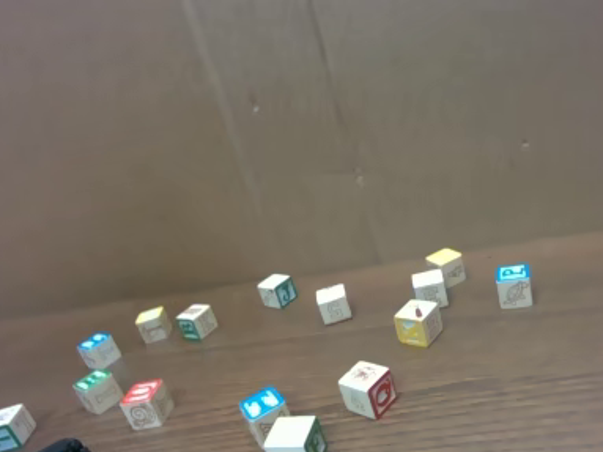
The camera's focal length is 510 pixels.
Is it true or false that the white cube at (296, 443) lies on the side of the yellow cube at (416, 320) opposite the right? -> True.
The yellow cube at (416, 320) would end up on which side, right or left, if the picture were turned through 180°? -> Left.
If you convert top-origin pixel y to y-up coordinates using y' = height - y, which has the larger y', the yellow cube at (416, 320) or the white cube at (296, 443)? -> The yellow cube.
